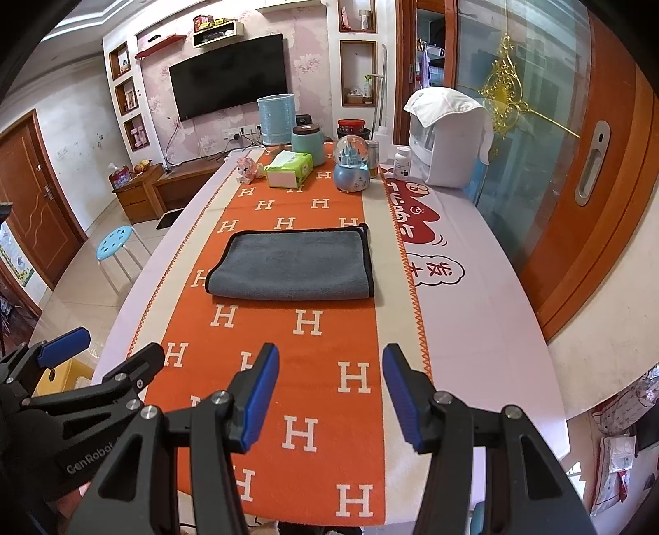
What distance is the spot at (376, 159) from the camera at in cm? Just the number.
67.5

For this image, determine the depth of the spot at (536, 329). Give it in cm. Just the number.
35.4

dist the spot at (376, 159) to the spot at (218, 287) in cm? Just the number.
56.4

